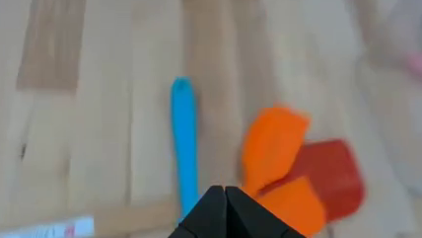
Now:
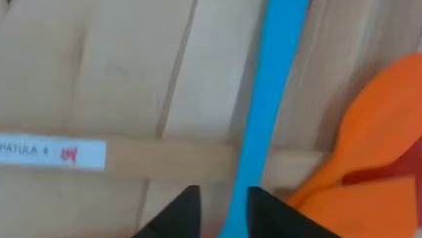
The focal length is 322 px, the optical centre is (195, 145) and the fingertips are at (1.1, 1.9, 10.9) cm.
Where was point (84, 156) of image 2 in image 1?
[79, 229]
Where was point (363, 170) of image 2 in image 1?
[270, 183]
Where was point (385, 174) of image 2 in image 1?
[285, 180]
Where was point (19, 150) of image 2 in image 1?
[36, 237]
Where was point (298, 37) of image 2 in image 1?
[195, 121]
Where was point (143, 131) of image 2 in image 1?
[116, 202]
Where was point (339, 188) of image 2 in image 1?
[260, 197]
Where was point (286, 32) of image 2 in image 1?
[187, 120]
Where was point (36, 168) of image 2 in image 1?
out of view
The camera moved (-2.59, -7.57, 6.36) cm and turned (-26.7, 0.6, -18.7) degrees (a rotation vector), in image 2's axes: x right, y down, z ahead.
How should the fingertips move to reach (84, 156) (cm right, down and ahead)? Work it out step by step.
In image 1: (79, 229)
Lens distortion: small
With the camera's turn undone = (79, 229) rotated by (26.7, -0.6, 18.7) degrees = (77, 35)
Shift in y = 35 - 156 = -121 px
Pixels from centre = 35 - 145 = -110 px
Depth = (focal length * move down - pixels from centre * move ahead) / shift = (322 * (-7.57) - (-110) * 6.36) / (-121) = (-2437.54 - (-699.6)) / (-121) = -1737.94 / (-121) = 14.4 cm
Right of the camera = (x - centre x) * depth / focal length = (84 - 195) * 14.4 / 322 = -5.0 cm
Down from the camera = (y - centre y) * depth / focal length = (156 - 145) * 14.4 / 322 = 0.5 cm
From the fingertips = (right, down, depth) - fingertips = (-5.0, 0.5, 14.4) - (1.1, 1.9, 10.9) = (-6.1, -1.4, 3.5) cm
Between the fingers? no
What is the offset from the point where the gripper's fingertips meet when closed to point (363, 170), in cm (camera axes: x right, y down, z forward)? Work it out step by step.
In image 1: (270, 183)
Lens distortion: small
With the camera's turn undone = (270, 183) rotated by (26.7, -0.6, 18.7) degrees = (278, 54)
Shift in y = 54 - 170 = -116 px
Pixels from centre = 54 - 145 = -91 px
Depth = (focal length * move down - pixels from centre * move ahead) / shift = (322 * (-7.57) - (-91) * 6.36) / (-116) = (-2437.54 - (-578.76)) / (-116) = -1858.78 / (-116) = 16.0 cm
Right of the camera = (x - centre x) * depth / focal length = (363 - 195) * 16.0 / 322 = 8.3 cm
Down from the camera = (y - centre y) * depth / focal length = (170 - 145) * 16.0 / 322 = 1.2 cm
From the fingertips = (right, down, depth) - fingertips = (8.3, 1.2, 16.0) - (1.1, 1.9, 10.9) = (7.2, -0.7, 5.1) cm
Between the fingers? no
